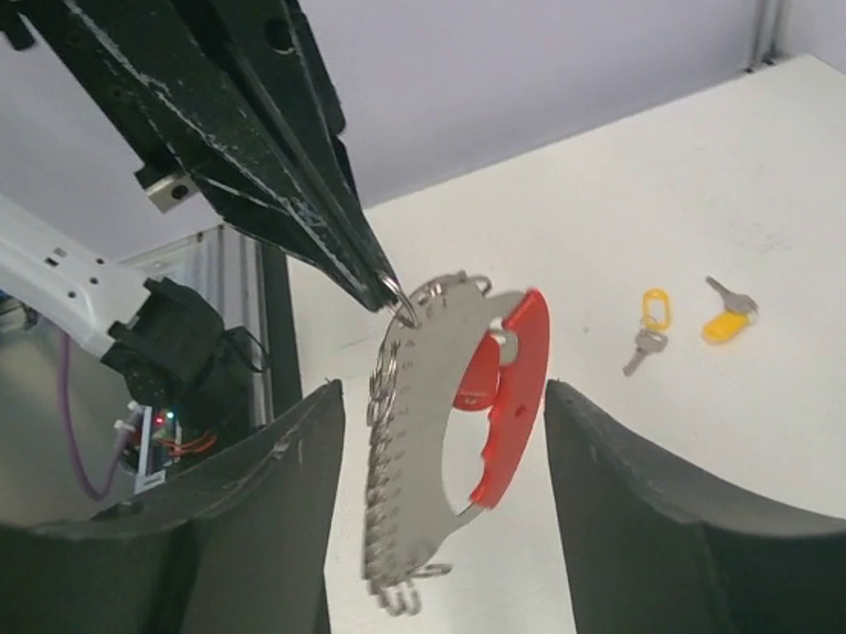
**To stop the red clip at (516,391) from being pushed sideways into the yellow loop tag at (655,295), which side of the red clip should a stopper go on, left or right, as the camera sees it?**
right

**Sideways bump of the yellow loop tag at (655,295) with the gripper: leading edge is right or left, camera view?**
right

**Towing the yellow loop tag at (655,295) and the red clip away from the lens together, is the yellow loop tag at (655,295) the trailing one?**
no

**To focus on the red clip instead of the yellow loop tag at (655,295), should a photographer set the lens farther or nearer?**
nearer

